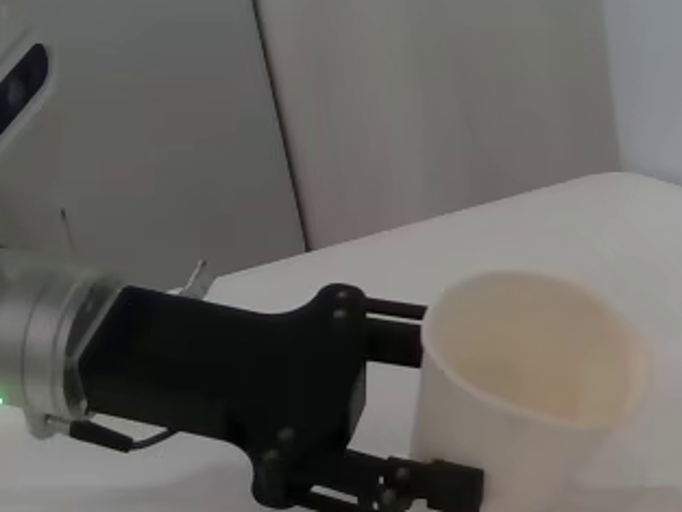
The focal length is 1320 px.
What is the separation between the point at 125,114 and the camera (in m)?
1.74

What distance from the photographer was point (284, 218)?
1858 millimetres

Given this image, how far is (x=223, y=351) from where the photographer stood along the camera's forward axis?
44.1 cm

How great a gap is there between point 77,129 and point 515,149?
0.70 metres

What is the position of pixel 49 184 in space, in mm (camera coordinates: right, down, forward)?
(-372, -91, 1747)

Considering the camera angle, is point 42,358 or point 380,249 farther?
point 380,249

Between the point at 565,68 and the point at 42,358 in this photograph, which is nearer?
the point at 42,358

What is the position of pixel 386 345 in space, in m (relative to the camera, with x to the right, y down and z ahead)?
(0.015, 0.030, 0.446)

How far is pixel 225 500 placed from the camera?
0.53 metres

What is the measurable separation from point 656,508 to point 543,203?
0.43 metres

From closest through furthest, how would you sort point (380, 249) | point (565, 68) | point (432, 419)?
point (432, 419), point (380, 249), point (565, 68)

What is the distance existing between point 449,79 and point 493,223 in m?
0.50

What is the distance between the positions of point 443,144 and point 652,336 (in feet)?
2.57

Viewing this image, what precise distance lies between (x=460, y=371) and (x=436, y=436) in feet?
0.10

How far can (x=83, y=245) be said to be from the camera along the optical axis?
5.866 feet

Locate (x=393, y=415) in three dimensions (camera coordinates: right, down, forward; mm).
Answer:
(23, 71, 584)

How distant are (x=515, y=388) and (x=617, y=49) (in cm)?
47.2

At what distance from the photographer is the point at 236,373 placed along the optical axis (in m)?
0.44

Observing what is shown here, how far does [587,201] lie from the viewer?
0.85 m

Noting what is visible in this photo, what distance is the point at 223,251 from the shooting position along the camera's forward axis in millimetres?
1850

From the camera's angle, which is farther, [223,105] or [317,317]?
[223,105]

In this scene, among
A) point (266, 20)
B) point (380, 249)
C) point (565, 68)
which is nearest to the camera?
point (380, 249)

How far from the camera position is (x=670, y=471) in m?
0.49
